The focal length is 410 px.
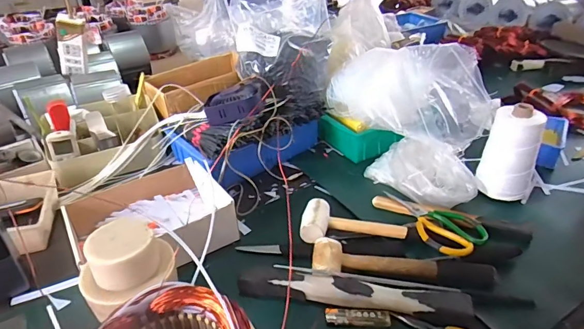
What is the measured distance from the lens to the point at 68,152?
0.813m

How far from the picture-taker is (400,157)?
793 mm

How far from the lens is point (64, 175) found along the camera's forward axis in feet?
2.708

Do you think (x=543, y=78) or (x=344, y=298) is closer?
(x=344, y=298)

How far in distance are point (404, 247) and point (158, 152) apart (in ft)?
1.753

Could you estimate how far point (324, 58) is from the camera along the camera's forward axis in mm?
946

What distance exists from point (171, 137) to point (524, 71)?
1170 mm

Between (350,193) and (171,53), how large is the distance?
1.037 meters

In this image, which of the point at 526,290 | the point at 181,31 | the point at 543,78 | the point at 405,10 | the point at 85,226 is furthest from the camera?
the point at 405,10

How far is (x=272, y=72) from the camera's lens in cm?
88.2

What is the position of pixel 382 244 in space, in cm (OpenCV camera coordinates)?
(14.9, 13.2, 67.1)

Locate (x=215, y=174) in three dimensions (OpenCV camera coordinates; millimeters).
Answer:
(-144, 19, 769)

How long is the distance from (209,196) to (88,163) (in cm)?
28.4

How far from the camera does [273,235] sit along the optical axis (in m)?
0.696

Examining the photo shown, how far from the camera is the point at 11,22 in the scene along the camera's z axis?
4.606ft

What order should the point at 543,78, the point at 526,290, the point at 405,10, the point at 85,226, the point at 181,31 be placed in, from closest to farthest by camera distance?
the point at 526,290, the point at 85,226, the point at 543,78, the point at 181,31, the point at 405,10

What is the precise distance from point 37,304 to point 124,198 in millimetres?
212

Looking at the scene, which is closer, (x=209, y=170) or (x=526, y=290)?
(x=526, y=290)

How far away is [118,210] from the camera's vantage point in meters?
0.722

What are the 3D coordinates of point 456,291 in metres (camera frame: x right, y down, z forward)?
(0.225, 0.174, 0.561)

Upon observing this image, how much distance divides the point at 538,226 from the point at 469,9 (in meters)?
1.556

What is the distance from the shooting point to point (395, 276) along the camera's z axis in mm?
608

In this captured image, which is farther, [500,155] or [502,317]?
[500,155]
